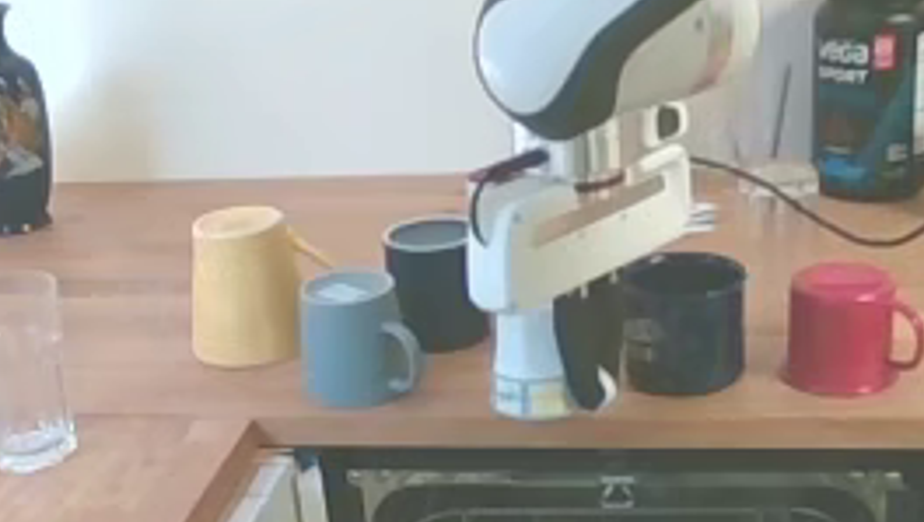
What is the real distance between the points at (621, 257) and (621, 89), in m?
0.217
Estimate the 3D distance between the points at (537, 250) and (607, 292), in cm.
9.2
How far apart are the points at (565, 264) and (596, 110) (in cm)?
17.8
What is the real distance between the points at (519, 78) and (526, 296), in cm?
17.9
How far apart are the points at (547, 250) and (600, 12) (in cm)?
21.6
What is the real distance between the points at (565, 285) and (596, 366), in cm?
7.9
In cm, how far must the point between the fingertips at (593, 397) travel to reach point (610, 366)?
2.8
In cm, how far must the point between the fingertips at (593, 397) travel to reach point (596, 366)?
3.3
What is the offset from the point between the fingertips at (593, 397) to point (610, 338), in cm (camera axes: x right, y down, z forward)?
1.1, -4.3, -1.7
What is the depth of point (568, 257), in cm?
91.9
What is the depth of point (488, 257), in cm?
88.0
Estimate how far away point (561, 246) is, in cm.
91.2
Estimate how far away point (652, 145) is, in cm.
93.5
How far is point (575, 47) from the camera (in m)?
0.733
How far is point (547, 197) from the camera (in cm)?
89.3
